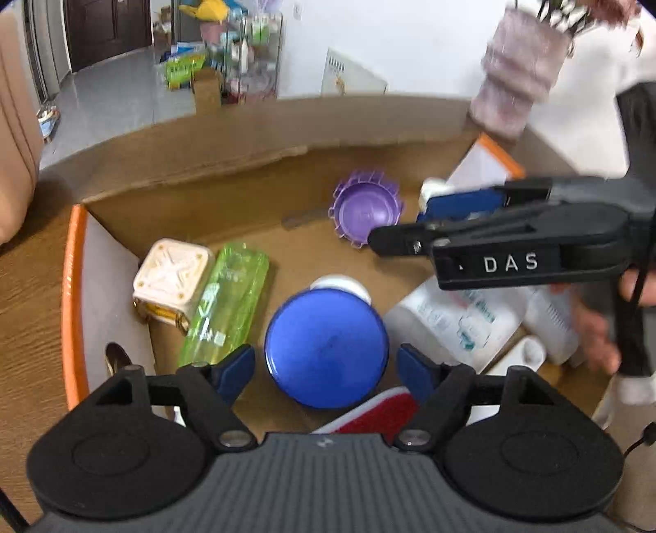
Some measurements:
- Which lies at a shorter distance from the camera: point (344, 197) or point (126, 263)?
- Point (126, 263).
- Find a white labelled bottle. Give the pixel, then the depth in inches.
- (451, 323), 6.1 in
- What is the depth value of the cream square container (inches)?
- Approx. 6.1 in.
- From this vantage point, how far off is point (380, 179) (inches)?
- Approx. 9.0 in.
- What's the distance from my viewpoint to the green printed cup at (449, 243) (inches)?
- No green printed cup in view, so I can't say.
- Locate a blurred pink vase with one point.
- (521, 82)
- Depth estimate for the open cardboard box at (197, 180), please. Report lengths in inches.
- Approx. 6.5 in.
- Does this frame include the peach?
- No.
